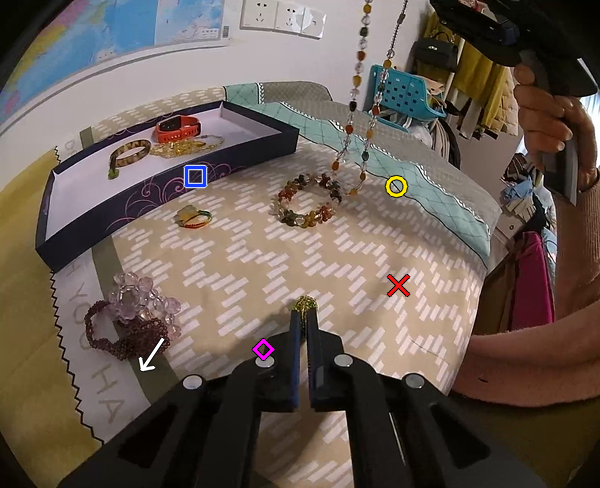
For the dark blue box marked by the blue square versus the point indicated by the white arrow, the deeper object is the dark blue box marked by the blue square.
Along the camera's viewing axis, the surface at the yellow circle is 0.248 meters out.
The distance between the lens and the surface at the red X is 0.157 meters.
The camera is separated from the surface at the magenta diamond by 0.118 meters.
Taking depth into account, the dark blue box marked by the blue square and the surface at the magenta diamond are 0.159 meters apart.
